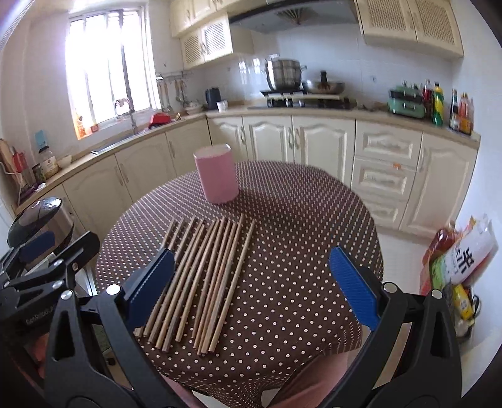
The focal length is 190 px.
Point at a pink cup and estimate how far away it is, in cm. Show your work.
Pixel: (215, 163)
Edge pixels: (199, 178), (235, 170)
Apparent size = sqrt((235 - 199)^2 + (178 - 170)^2) = 37 px
True size: about 7.9 cm
Distance from the camera = focal length * true size / apparent size = 190 * 7.9 / 37 = 40.6 cm
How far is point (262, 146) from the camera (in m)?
1.417
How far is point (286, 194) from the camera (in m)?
0.423
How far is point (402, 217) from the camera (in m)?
0.984
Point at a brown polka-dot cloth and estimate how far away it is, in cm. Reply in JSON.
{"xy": [290, 313], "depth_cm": 19.1}
